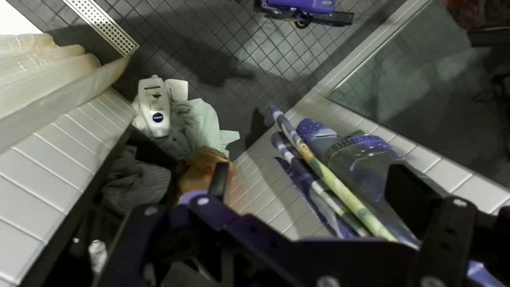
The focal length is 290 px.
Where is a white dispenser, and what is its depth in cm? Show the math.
Position in the image: (153, 91)
Endpoints: (151, 77), (159, 137)
Span in pixels = √((159 − 151)² + (137 − 77)²) = 61 px
Real span ≈ 23.0 cm
Depth = focal length × real span ÷ span in pixels = 290 × 23.0 ÷ 61 = 109.3 cm
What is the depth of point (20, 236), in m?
0.397
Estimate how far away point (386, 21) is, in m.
1.252
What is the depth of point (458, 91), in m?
1.404
